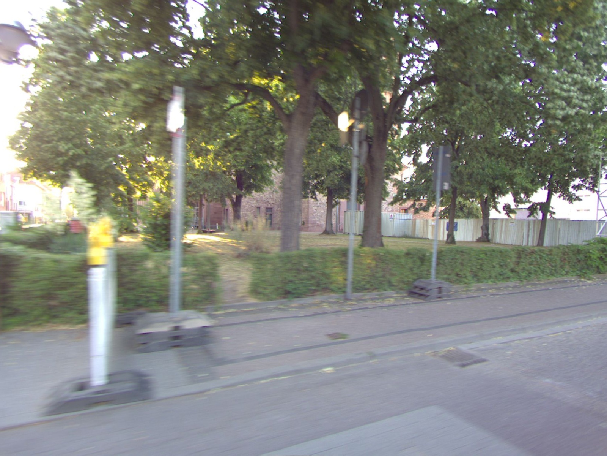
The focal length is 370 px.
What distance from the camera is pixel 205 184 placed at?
29277 mm

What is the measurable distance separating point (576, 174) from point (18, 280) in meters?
29.3

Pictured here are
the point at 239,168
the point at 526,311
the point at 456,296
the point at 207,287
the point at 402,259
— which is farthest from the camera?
the point at 239,168

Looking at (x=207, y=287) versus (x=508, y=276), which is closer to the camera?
(x=207, y=287)

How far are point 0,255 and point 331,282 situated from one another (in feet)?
17.1

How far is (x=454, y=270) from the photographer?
9.11 metres

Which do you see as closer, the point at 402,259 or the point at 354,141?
the point at 354,141

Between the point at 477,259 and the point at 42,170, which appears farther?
the point at 42,170

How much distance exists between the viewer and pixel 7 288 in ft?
16.2

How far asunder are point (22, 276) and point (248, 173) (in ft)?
109

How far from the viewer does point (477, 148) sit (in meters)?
17.3

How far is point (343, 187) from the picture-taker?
105 feet

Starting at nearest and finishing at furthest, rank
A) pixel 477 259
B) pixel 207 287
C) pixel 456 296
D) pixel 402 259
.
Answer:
pixel 207 287 < pixel 456 296 < pixel 402 259 < pixel 477 259

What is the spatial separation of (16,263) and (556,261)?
1294 centimetres

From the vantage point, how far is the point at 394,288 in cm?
789

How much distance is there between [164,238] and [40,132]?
28.2 feet

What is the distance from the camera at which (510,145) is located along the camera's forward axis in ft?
48.2

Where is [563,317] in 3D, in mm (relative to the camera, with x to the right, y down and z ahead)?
(4513, 1490, 6545)

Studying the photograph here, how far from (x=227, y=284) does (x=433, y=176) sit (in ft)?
15.5

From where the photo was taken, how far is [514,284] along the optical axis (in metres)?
9.35

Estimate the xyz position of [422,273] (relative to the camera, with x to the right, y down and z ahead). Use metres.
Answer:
(2.68, 0.99, 8.45)

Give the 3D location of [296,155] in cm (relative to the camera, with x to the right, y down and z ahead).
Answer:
(-13, -135, 731)

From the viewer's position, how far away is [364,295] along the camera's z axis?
7173mm
